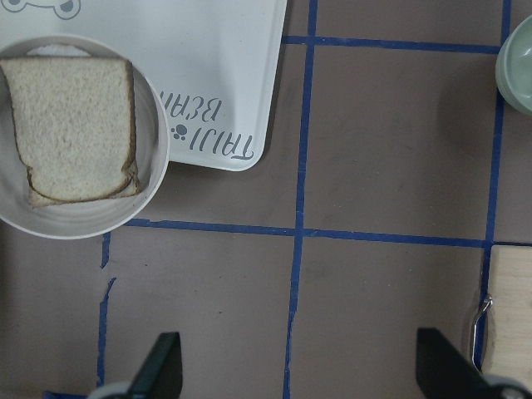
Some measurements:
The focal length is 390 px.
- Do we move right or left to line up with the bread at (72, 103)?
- left
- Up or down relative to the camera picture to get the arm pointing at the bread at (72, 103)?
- up
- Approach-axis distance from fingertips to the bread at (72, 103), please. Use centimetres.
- about 22.5 centimetres
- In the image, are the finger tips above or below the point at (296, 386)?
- above
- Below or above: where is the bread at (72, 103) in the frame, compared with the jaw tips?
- above
